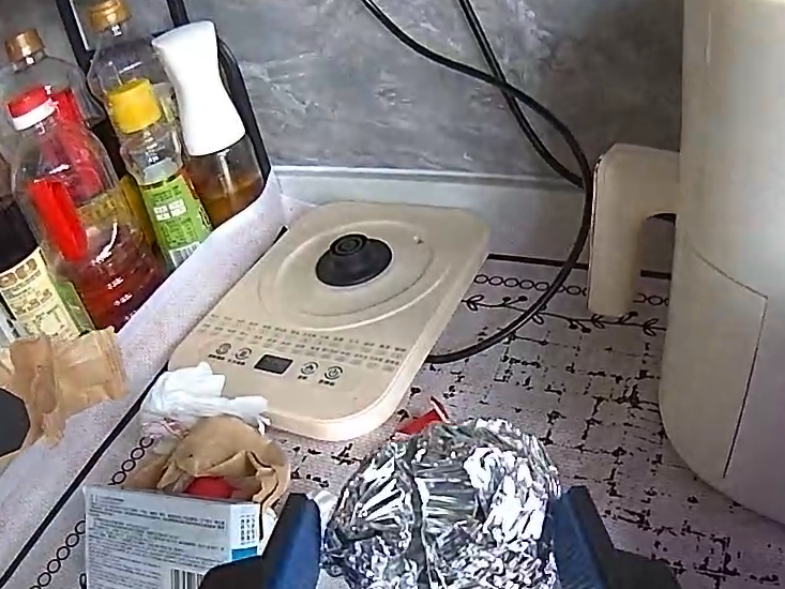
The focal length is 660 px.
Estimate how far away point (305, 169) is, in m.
0.56
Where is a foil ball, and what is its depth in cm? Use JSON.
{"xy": [436, 535], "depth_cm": 11.2}
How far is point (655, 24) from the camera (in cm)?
36.9
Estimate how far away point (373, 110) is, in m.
0.50
